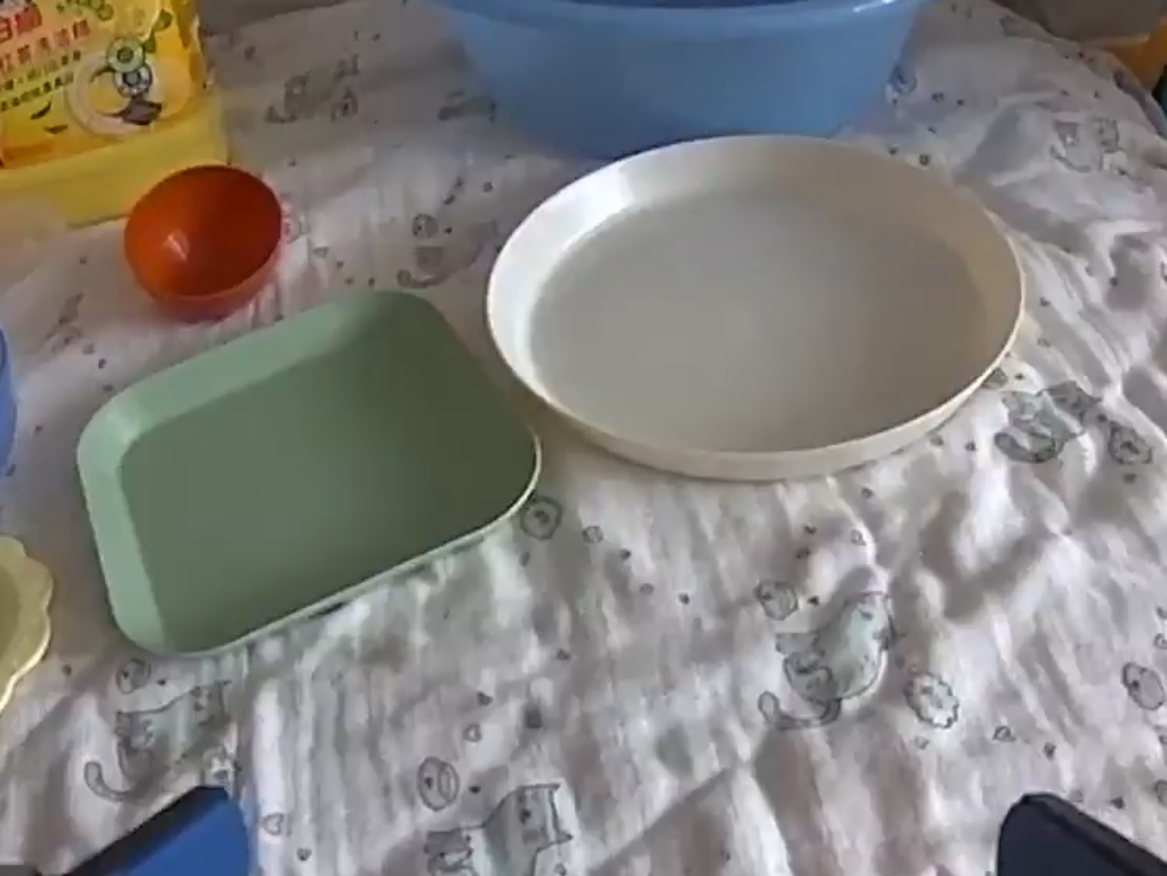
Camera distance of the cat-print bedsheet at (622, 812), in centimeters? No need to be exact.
Approximately 28 cm.
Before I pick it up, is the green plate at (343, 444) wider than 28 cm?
No.
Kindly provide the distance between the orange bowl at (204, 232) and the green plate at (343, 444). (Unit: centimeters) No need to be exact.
Approximately 14 cm.
